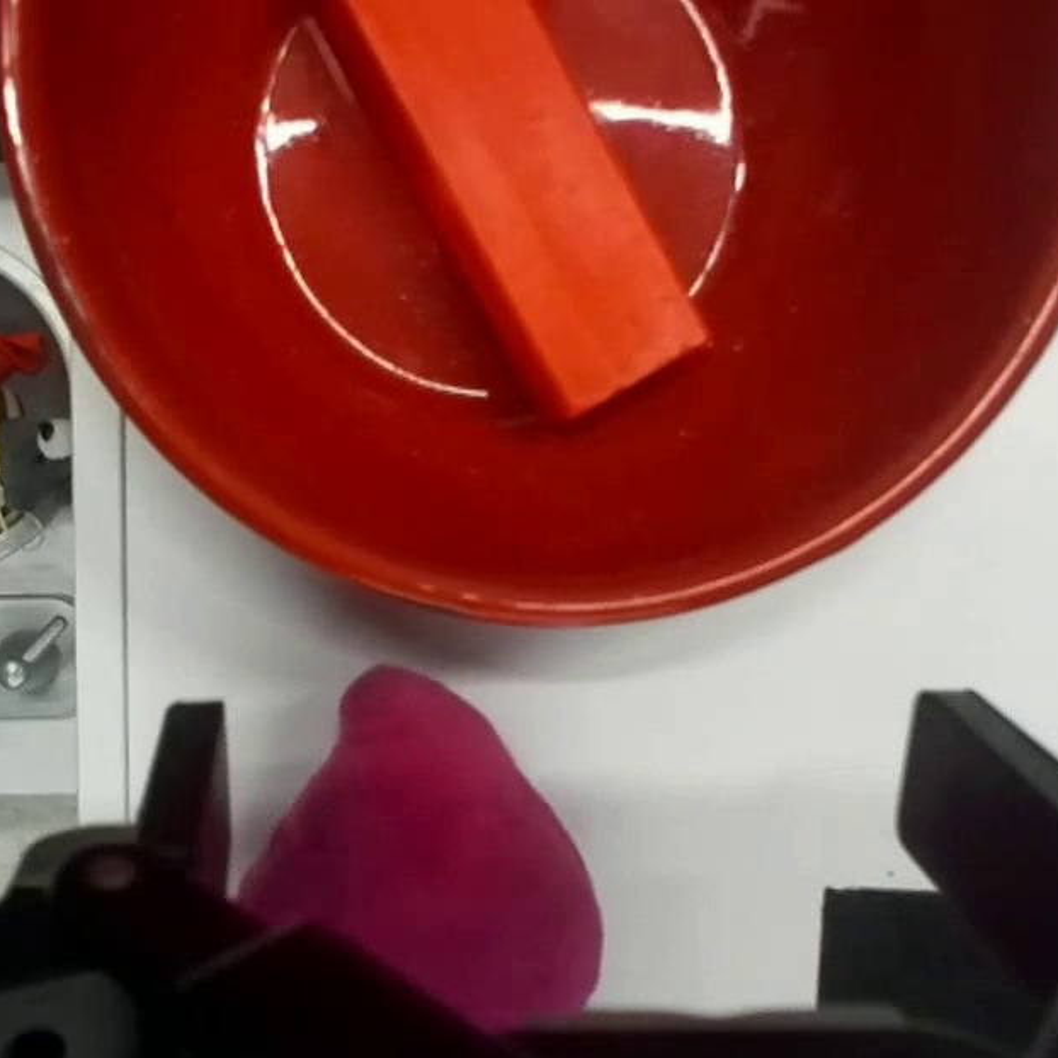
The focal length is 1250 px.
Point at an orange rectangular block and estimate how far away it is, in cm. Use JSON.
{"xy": [451, 62], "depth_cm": 20.5}
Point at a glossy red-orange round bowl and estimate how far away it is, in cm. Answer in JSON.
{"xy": [866, 147], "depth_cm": 21.2}
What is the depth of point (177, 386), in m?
0.18
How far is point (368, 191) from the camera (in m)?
0.22
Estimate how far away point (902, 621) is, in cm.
23.7
